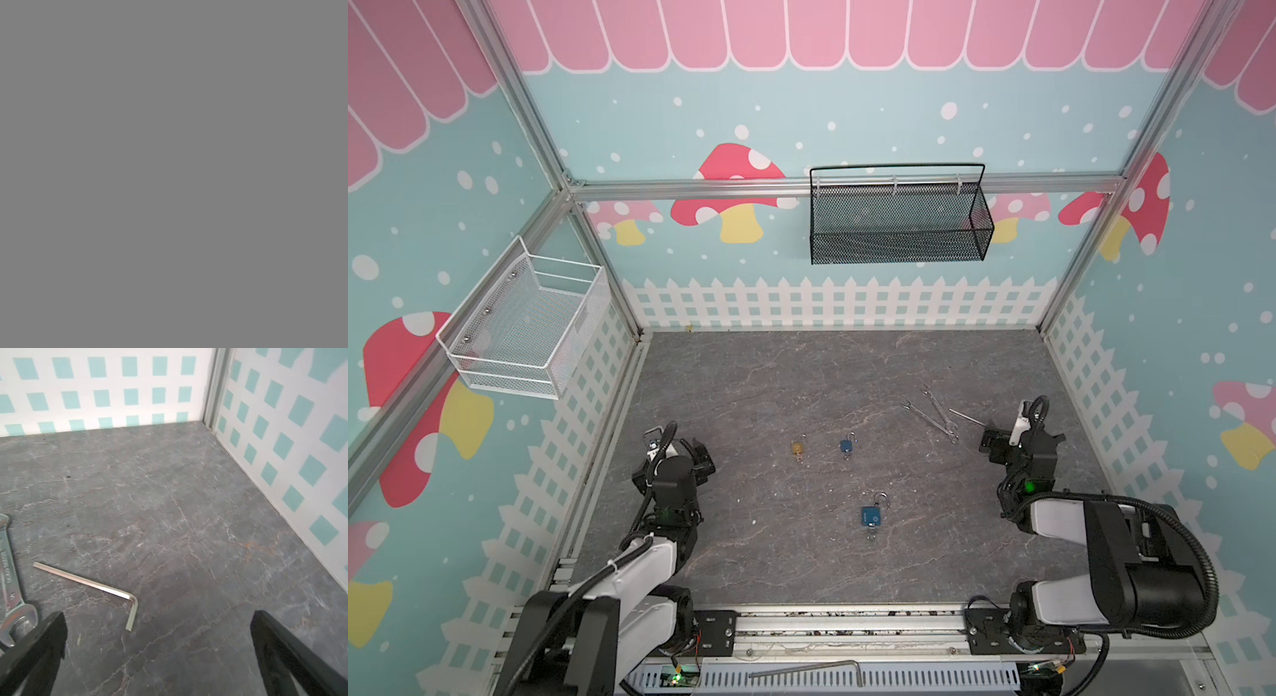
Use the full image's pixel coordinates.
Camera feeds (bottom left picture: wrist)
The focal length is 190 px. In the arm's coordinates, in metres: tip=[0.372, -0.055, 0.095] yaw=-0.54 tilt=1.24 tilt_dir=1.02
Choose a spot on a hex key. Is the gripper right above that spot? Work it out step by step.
Hex key: at (90, 582)
Going straight down, the gripper lands at: (154, 661)
Gap right in the picture: about -0.062 m
Gap up in the picture: about 0.060 m
Picture right, in the arm's axes = (cos(yaw), sin(yaw)) = (cos(-0.54), sin(-0.54)) = (0.858, -0.514)
Picture up, in the arm's axes = (-sin(yaw), cos(yaw)) = (0.514, 0.858)
Move = gap right * picture right + gap up * picture up = -0.062 * (0.858, -0.514) + 0.060 * (0.514, 0.858) = (-0.022, 0.083) m
New position = tip + move = (0.372, -0.055) + (-0.022, 0.083) = (0.350, 0.028) m
Length of the move = sqrt((-0.022)^2 + 0.083^2) = 0.086 m
Lined up (within 0.02 m)? 0.086 >= 0.02, so no
